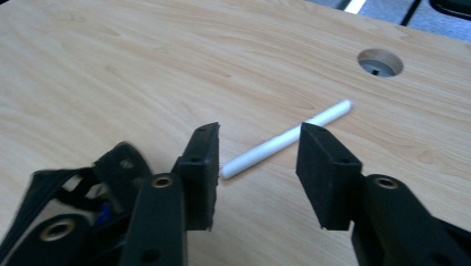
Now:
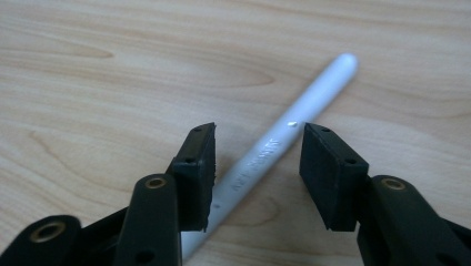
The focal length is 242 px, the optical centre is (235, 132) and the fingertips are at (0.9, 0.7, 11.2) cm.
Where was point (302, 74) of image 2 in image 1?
[311, 104]
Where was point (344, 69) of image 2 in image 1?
[343, 106]
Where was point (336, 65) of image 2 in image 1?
[339, 104]
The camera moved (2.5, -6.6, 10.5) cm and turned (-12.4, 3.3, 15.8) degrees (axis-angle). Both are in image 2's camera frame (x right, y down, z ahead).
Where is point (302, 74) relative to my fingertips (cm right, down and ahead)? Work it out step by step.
Same point in image 1: (311, 104)
Lens distortion: small
Without the rotation = (311, 104) rotated by (12.4, -3.3, -15.8) degrees = (282, 31)
Disparity in y = 31 - 74 = -43 px
Pixels from centre = 31 - 132 = -101 px
Depth = (focal length · move down - pixels from centre · move ahead) / disparity = (242 · (-6.6) - (-101) · 10.5) / (-43) = (-1597.2 - (-1060.5)) / (-43) = -536.7 / (-43) = 12.5 cm
Right of the camera = (x - centre x) · depth / focal length = (302 - 235) · 12.5 / 242 = 3.5 cm
Down from the camera = (y - centre y) · depth / focal length = (74 - 132) · 12.5 / 242 = -3.0 cm
From the fingertips = (right, down, depth) - fingertips = (3.5, -3.0, 12.5) - (0.9, 0.7, 11.2) = (2.6, -3.7, 1.3) cm
Would closing now pinch that exact spot? no
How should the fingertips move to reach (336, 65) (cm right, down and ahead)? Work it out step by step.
Same point in image 1: (339, 104)
Lens distortion: small
Without the rotation = (339, 104) rotated by (12.4, -3.3, -15.8) degrees = (310, 23)
Disparity in y = 23 - 65 = -42 px
Pixels from centre = 23 - 132 = -109 px
Depth = (focal length · move down - pixels from centre · move ahead) / disparity = (242 · (-6.6) - (-109) · 10.5) / (-42) = (-1597.2 - (-1144.5)) / (-42) = -452.7 / (-42) = 10.8 cm
Right of the camera = (x - centre x) · depth / focal length = (336 - 235) · 10.8 / 242 = 4.5 cm
Down from the camera = (y - centre y) · depth / focal length = (65 - 132) · 10.8 / 242 = -3.0 cm
From the fingertips = (right, down, depth) - fingertips = (4.5, -3.0, 10.8) - (0.9, 0.7, 11.2) = (3.6, -3.7, -0.4) cm
Would closing now pinch that exact spot? no
